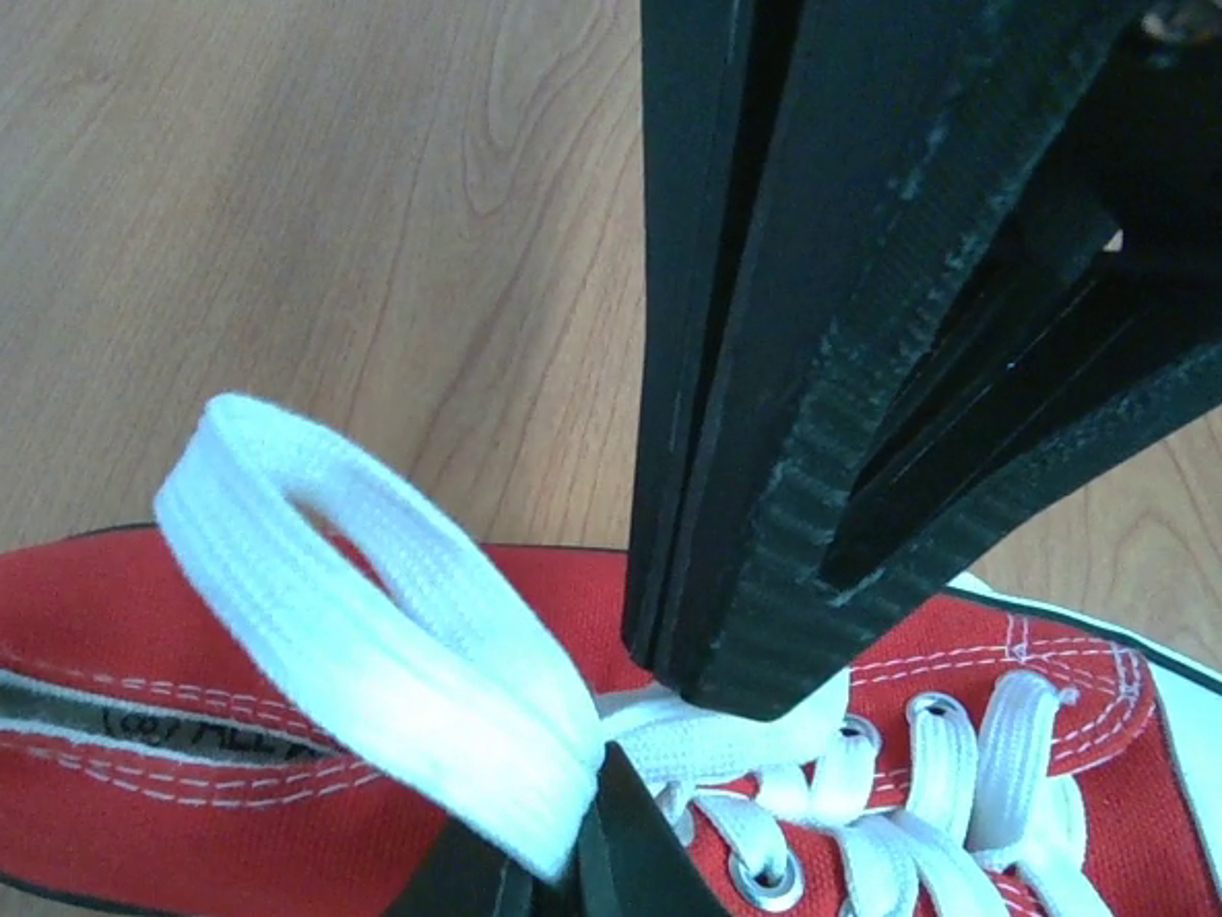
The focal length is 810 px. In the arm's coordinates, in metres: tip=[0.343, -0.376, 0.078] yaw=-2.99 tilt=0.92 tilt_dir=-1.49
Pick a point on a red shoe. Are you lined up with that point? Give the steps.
Red shoe: pixel (100, 752)
Going straight down, the gripper lands at: (559, 790)
Offset right in the image ~ -0.056 m
Offset up in the image ~ 0.005 m
Image right, in the arm's axes = (cos(yaw), sin(yaw)) = (cos(-2.99), sin(-2.99)) = (-0.989, -0.151)
Image up, in the arm's axes = (-sin(yaw), cos(yaw)) = (0.151, -0.989)
Move = offset right * image right + offset up * image up = -0.056 * (-0.989, -0.151) + 0.005 * (0.151, -0.989) = (0.056, 0.004) m
Goal = tip + move = (0.343, -0.376) + (0.056, 0.004) = (0.399, -0.372) m
Length of the move = sqrt(0.056**2 + 0.004**2) = 0.056 m
Lined up (within 0.02 m)? 0.056 >= 0.02, so no
